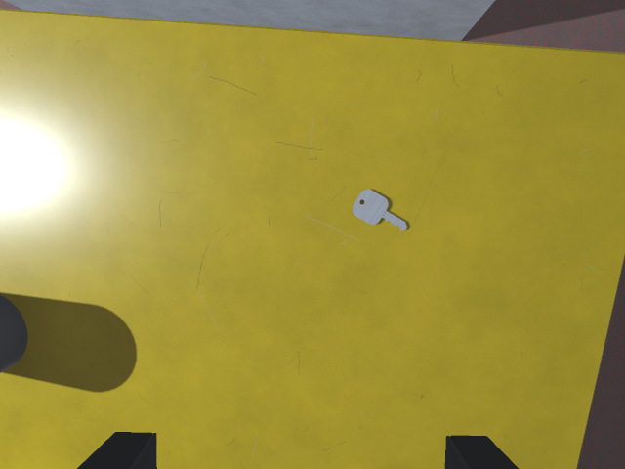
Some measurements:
Question: Of point (126,398) and point (231,113), which one is farther from the camera?
Answer: It's point (126,398).

Question: Give the depth of the key @ (375,209) relative to the camera. Round it.
Answer: 33 cm or so.

Question: Depth reading at point (320,460)? Round it.
Answer: About 37 cm from the camera.

Question: How far back from the lens is point (366,19)? Round it.
Answer: Depth: 94 cm.

Question: How far do you reckon the key @ (375,209) is from point (320,460)? Round it.
Answer: It comes to 23 cm.

Question: What's the distance to point (338,332) from the camera position? Round it.
Answer: The camera is 35 cm from point (338,332).

